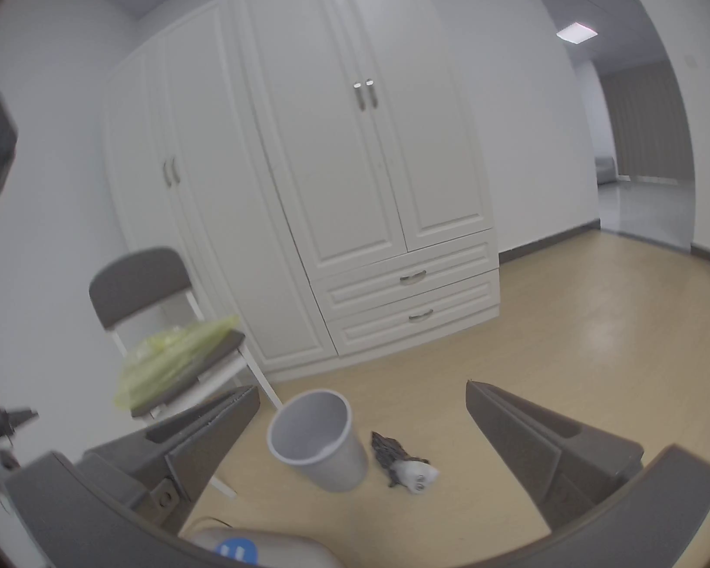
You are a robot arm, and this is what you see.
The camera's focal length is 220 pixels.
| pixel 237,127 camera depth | 647 mm |
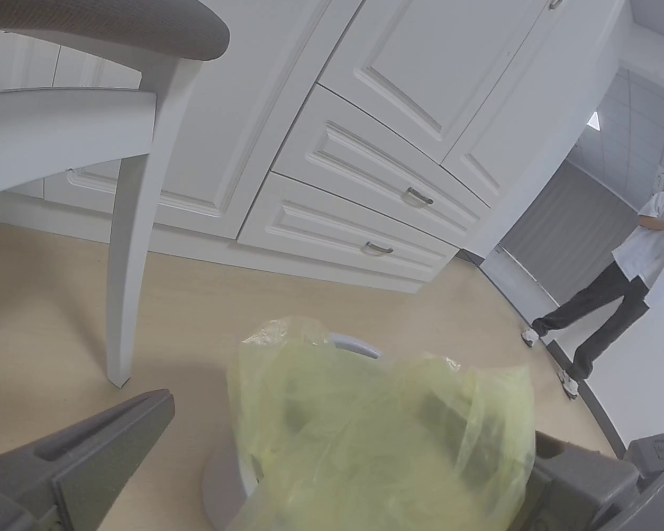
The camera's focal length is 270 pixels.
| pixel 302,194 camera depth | 568 mm |
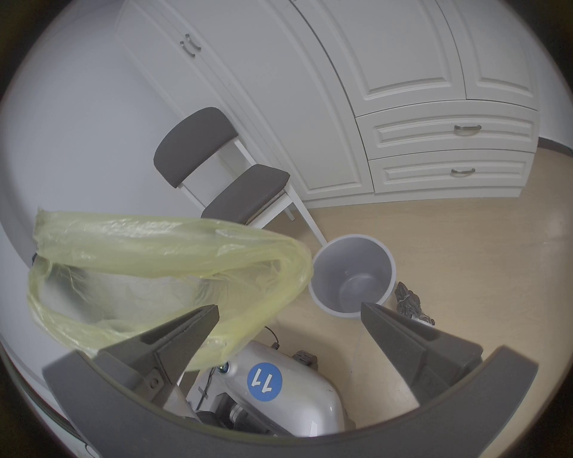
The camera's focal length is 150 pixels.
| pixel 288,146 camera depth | 643 mm |
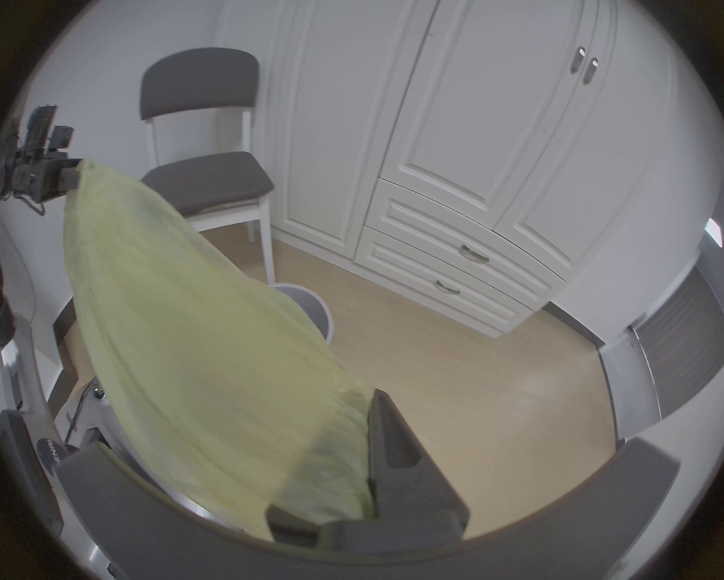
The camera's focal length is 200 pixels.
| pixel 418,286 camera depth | 797 mm |
